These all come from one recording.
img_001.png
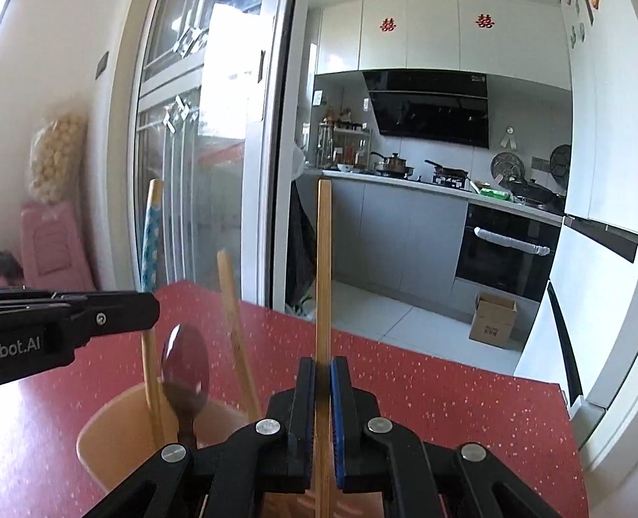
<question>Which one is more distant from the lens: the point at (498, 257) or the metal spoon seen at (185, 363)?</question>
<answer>the point at (498, 257)</answer>
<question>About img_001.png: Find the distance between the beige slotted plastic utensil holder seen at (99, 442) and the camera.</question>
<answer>4.0 in</answer>
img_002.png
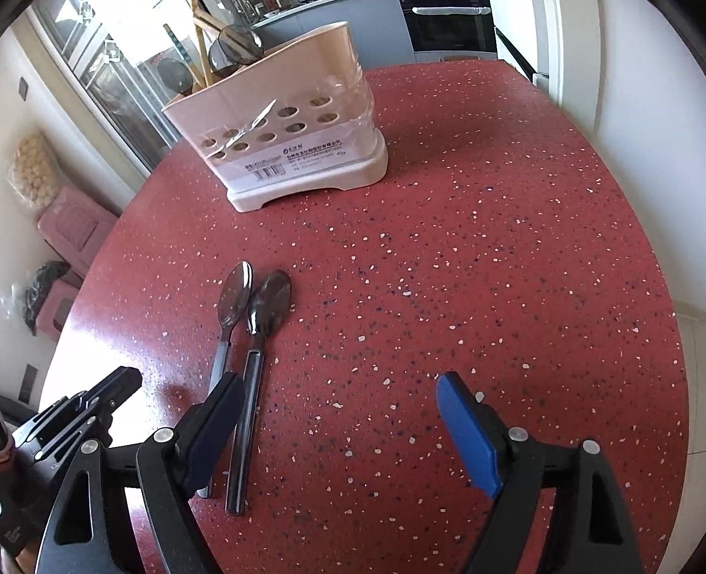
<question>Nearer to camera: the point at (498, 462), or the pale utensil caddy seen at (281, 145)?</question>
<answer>the point at (498, 462)</answer>
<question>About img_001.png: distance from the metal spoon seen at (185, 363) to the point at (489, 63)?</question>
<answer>83.3 in</answer>
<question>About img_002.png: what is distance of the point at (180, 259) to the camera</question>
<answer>10.2 in</answer>
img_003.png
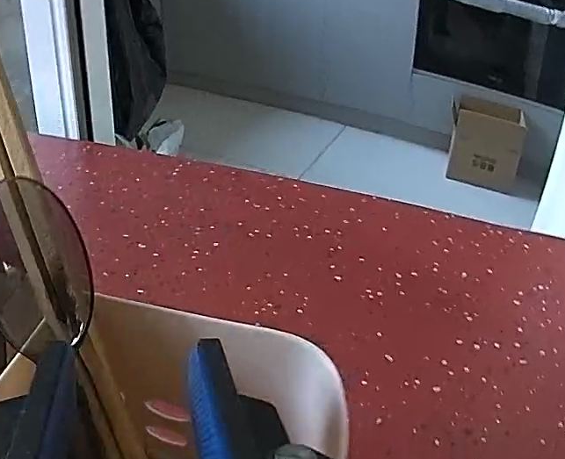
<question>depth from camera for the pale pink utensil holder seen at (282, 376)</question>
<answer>5.7 in</answer>
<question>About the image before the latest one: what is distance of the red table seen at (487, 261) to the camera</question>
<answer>6.4 in</answer>
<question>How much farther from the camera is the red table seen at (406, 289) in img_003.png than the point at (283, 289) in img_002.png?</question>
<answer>7.2 in</answer>
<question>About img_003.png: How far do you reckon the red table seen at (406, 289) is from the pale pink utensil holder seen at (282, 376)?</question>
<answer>9.7 in</answer>
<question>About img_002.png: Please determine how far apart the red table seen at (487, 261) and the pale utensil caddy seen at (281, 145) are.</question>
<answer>6.7 in</answer>
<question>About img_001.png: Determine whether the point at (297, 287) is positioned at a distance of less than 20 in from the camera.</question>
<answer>no</answer>
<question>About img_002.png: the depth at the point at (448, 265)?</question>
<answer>6.7 in</answer>
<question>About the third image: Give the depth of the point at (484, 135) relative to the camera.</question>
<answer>63.4 in</answer>
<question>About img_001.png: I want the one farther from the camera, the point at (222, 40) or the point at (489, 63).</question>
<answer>the point at (489, 63)</answer>
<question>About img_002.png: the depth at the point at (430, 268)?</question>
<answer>6.8 in</answer>
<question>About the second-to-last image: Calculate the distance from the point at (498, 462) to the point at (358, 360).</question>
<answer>4.0 in</answer>
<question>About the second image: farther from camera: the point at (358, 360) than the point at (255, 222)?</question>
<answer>no</answer>
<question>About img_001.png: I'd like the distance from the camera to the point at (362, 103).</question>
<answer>91.5 in</answer>
